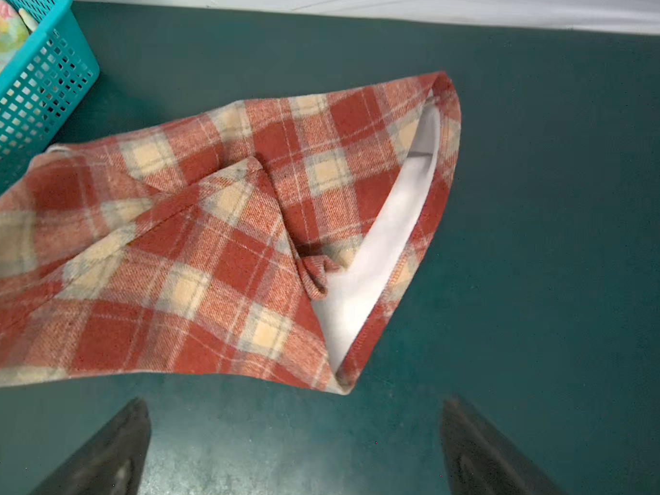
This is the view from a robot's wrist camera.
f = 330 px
Operator: If the image is split into two equal columns numbered 0 and 1 from the left, which holds the plaid skirt @ [199, 261], column 1 or column 0?
Robot: column 0
Operator: Splitting the photo down the middle, which half would be safe to throw away if the plaid skirt @ [199, 261] is needed, right or left?
Robot: right
